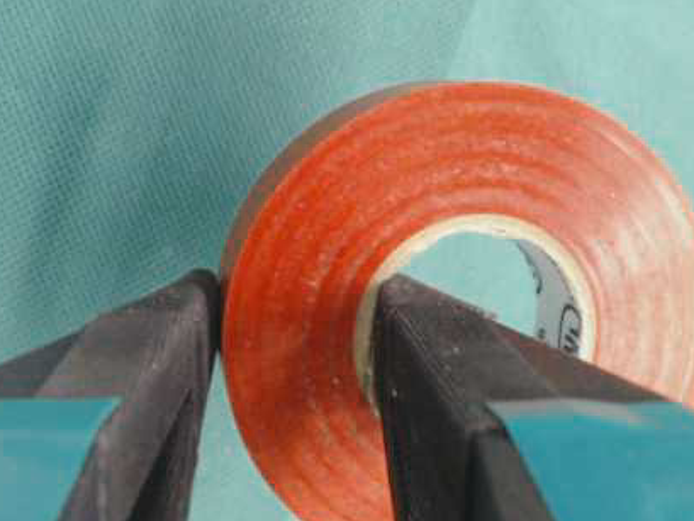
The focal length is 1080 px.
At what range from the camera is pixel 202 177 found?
0.217 meters

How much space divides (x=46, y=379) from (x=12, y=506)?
3.1 centimetres

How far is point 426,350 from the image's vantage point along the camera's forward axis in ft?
0.403

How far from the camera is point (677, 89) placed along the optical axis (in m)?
0.251

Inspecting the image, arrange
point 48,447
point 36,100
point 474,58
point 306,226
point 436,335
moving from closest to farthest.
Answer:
point 48,447
point 436,335
point 306,226
point 36,100
point 474,58

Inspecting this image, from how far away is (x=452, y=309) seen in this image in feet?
0.455

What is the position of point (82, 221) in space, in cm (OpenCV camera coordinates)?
(-5.2, -0.8, 21.0)

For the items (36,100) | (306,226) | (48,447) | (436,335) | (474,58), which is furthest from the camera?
(474,58)

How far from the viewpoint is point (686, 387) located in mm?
158

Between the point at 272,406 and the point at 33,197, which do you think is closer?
the point at 272,406

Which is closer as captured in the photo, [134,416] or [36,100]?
[134,416]

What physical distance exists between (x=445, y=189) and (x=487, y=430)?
6.1 centimetres

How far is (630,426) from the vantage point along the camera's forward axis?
90 millimetres

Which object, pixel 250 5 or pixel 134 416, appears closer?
pixel 134 416

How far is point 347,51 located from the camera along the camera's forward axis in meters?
0.224

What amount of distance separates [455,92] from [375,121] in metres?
0.012

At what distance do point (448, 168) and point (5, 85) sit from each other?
0.318ft

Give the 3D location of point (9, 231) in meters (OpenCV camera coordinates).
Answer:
(-0.065, -0.006, 0.206)

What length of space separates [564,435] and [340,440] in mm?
70

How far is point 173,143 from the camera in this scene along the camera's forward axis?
0.703ft

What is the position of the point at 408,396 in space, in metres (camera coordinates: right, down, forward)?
(0.007, 0.016, 0.129)

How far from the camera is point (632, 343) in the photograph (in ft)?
0.511

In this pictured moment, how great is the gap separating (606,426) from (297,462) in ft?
0.238
